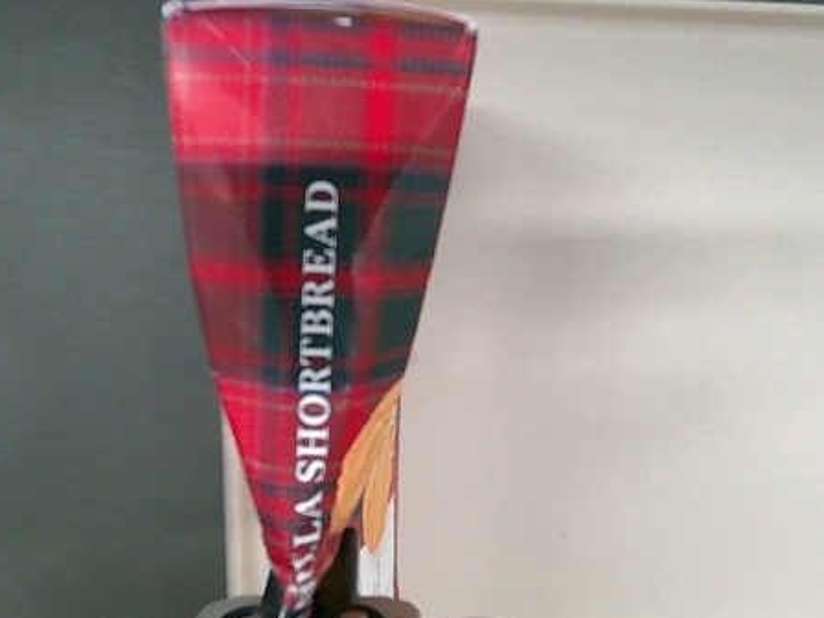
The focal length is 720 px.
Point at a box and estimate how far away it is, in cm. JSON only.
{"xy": [319, 276], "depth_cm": 10.0}
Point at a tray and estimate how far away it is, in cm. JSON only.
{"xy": [692, 322], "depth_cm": 27.6}
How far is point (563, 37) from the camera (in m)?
0.246
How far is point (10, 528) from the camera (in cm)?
27.0
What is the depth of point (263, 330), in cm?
10.2
